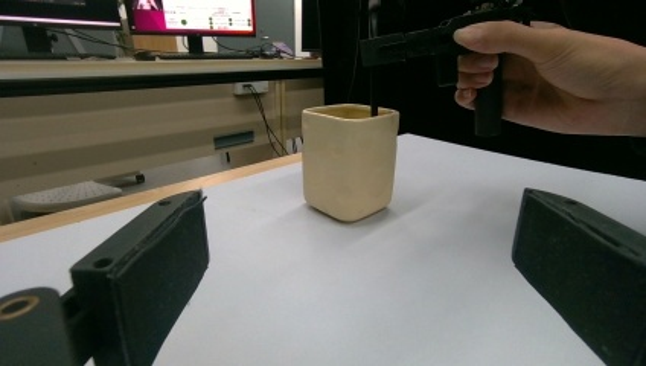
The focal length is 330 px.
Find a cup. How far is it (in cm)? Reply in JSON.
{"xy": [351, 163], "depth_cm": 31.4}
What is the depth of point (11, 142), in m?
1.06
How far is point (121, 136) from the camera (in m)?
1.26
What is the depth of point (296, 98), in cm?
172.7
